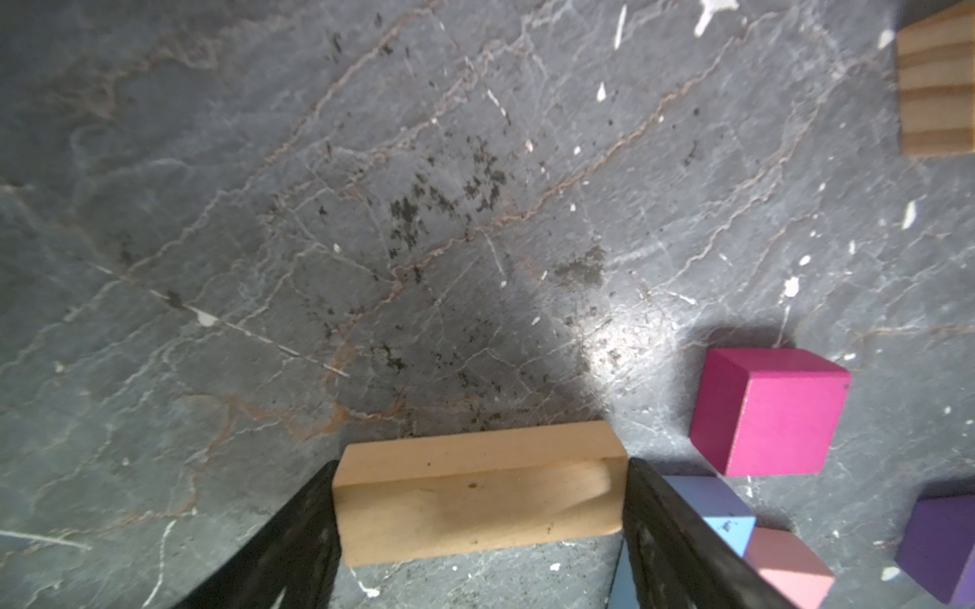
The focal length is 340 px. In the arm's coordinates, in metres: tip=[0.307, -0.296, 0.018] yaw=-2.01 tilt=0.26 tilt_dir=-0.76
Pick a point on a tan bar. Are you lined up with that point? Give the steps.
Tan bar: pixel (475, 506)
Spot straight below the gripper: (484, 485)
Offset right in the picture ≈ -0.003 m
Offset up in the picture ≈ 0.001 m
Picture right, in the arm's axes = (cos(yaw), sin(yaw)) = (cos(-2.01), sin(-2.01)) = (-0.425, -0.905)
Picture up, in the arm's axes = (-sin(yaw), cos(yaw)) = (0.905, -0.425)
Move = offset right * picture right + offset up * picture up = -0.003 * (-0.425, -0.905) + 0.001 * (0.905, -0.425) = (0.002, 0.002) m
New position = tip + move = (0.307, -0.296) + (0.002, 0.002) = (0.309, -0.294) m
Length of the move = sqrt(0.002^2 + 0.002^2) = 0.003 m
Lined up (within 0.02 m)? 0.003 < 0.02, so yes
